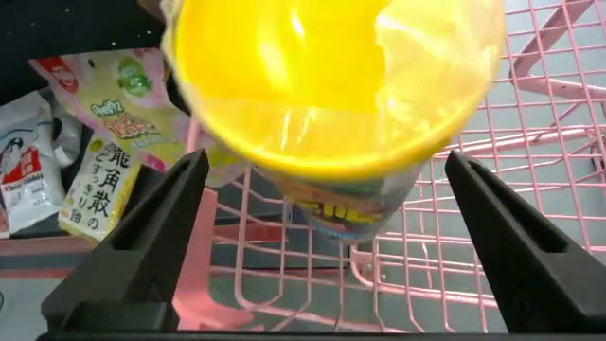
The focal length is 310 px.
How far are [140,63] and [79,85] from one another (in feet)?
0.326

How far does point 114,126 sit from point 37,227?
1.072 ft

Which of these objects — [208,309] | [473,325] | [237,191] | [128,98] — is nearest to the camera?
[208,309]

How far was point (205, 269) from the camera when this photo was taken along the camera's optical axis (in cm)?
16.5

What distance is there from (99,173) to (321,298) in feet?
1.958

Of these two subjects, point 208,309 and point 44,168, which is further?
point 44,168

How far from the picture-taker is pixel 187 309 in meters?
0.148

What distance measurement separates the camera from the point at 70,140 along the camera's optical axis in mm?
522

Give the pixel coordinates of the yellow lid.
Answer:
[330, 80]

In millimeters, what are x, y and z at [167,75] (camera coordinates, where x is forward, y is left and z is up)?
(253, 110, 78)

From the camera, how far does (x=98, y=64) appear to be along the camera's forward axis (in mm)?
273

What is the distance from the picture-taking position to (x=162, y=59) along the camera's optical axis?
243 mm

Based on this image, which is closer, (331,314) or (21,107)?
(21,107)

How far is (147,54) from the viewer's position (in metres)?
0.247

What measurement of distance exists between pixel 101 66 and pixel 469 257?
0.825 m

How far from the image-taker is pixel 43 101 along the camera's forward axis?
0.513m

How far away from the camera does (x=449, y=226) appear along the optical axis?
788 mm

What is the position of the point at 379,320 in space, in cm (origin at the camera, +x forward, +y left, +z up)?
(73.9, -18.8, -36.0)
